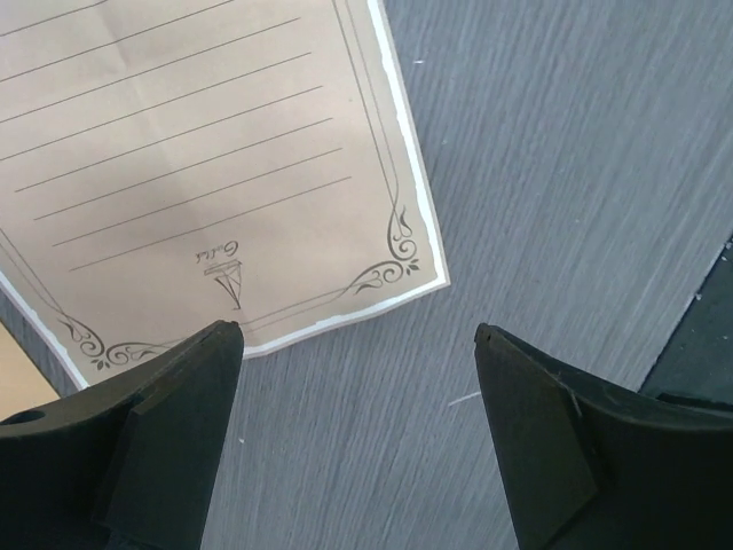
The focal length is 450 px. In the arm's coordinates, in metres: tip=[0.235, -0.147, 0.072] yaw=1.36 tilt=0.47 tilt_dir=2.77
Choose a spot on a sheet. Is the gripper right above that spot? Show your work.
Sheet: pixel (210, 157)
Going straight down, the gripper lands at: (347, 264)
Offset right in the picture ~ -0.054 m
Offset up in the picture ~ 0.049 m
Picture right, in the arm's axes = (cos(yaw), sin(yaw)) = (cos(1.36), sin(1.36)) = (0.209, 0.978)
Picture up, in the arm's axes = (-sin(yaw), cos(yaw)) = (-0.978, 0.209)
Move = offset right * picture right + offset up * picture up = -0.054 * (0.209, 0.978) + 0.049 * (-0.978, 0.209) = (-0.059, -0.043) m
New position = tip + move = (0.235, -0.147) + (-0.059, -0.043) = (0.176, -0.190) m
Distance to move = sqrt((-0.059)**2 + (-0.043)**2) = 0.073 m
Lined up (within 0.02 m)? 0.073 >= 0.02, so no
